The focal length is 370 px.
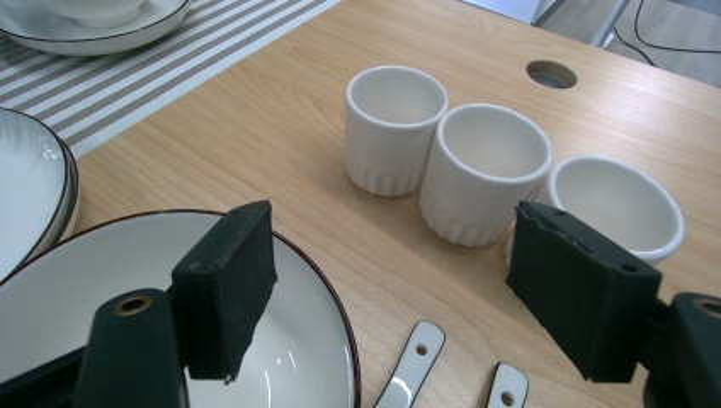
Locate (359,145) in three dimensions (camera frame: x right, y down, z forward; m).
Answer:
(0.000, -0.035, 0.228)

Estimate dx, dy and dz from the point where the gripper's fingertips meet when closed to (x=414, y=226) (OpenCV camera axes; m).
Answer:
(0.028, 0.010, 0.135)

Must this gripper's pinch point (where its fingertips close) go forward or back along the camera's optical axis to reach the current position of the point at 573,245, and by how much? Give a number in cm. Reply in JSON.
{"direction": "back", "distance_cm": 3.8}

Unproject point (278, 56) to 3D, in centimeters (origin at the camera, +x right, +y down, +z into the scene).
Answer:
(-8.0, -14.3, 36.2)

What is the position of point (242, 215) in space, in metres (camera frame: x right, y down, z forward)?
(-0.028, 0.003, 0.090)

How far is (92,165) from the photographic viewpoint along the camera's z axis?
0.27 m

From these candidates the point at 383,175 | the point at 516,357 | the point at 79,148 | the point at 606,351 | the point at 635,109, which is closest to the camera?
the point at 606,351

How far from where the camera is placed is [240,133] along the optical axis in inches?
11.56

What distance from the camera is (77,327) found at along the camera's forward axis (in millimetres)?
128

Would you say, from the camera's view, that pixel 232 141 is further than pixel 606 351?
Yes

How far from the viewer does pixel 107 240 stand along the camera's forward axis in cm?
12.5

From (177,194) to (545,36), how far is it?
0.41 m

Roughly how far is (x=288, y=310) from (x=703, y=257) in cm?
27.5

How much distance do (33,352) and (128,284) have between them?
0.03 meters

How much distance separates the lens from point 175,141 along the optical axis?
28.5cm

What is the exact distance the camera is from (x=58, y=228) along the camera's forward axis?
0.638 feet

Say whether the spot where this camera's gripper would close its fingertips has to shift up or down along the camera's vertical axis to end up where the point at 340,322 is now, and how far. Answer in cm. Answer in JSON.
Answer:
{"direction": "down", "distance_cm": 3.2}

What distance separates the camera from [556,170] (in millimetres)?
188

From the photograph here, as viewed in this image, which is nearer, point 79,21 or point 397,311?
point 397,311

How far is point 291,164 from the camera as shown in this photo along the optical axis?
0.905 ft

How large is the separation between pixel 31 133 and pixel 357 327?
0.24 m

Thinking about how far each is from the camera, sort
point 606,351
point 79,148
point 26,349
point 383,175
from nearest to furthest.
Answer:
1. point 606,351
2. point 26,349
3. point 383,175
4. point 79,148

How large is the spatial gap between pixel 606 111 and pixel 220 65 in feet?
1.18

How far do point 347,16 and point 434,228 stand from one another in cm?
29.7

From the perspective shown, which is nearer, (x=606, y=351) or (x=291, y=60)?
(x=606, y=351)

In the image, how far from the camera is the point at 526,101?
338mm

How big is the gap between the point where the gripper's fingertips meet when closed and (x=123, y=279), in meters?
0.10
